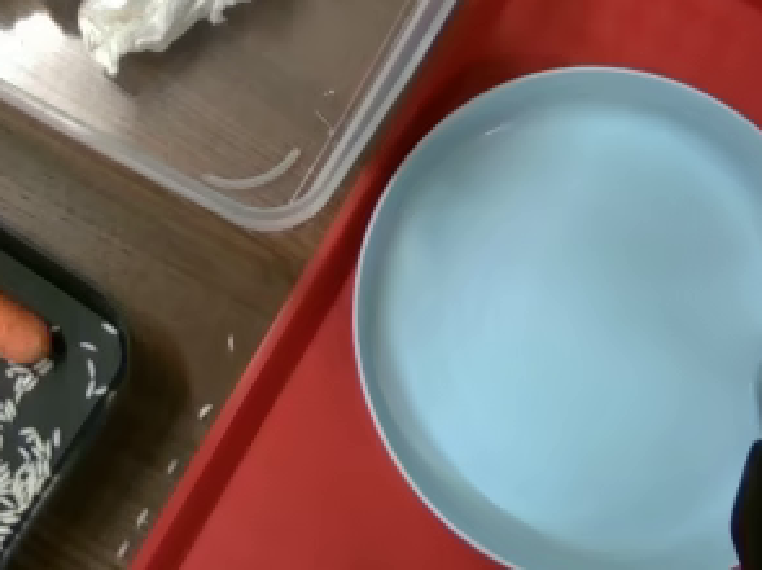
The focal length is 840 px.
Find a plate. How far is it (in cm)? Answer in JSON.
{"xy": [602, 242], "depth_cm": 32.3}
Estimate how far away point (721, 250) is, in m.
0.324
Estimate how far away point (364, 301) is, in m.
0.299
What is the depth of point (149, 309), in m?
0.310
